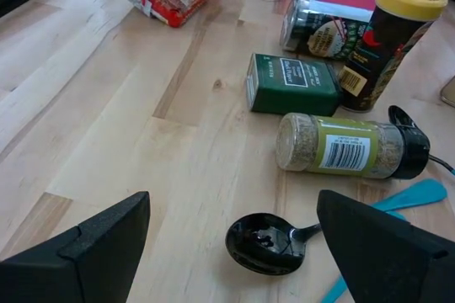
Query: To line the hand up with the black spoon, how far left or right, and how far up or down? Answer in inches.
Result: 1.0 in right and 1.9 in down
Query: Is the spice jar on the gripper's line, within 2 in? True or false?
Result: False
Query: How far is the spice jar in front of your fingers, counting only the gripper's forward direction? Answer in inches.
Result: 3.5 in
